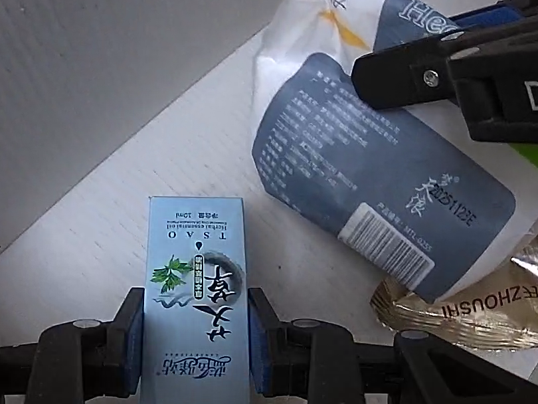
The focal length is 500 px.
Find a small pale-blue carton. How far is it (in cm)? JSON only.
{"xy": [194, 349], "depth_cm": 12.6}
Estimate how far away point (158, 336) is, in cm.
12.7
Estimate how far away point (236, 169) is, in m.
0.210
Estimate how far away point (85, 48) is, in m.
0.157
